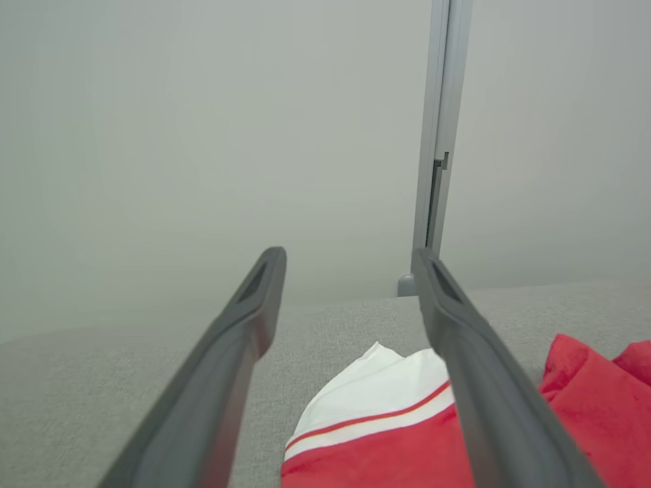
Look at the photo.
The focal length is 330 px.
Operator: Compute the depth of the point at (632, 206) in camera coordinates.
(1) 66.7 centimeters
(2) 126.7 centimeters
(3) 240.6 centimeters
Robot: 1
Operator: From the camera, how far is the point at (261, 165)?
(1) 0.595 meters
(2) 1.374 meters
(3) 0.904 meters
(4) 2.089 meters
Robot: 1
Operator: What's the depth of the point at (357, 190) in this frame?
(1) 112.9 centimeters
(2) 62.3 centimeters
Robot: 2
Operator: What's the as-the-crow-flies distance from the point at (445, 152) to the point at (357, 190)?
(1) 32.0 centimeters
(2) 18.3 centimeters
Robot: 2
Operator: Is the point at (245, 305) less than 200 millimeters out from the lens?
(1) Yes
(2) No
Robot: 1
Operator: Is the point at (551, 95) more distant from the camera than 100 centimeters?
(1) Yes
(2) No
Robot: 2
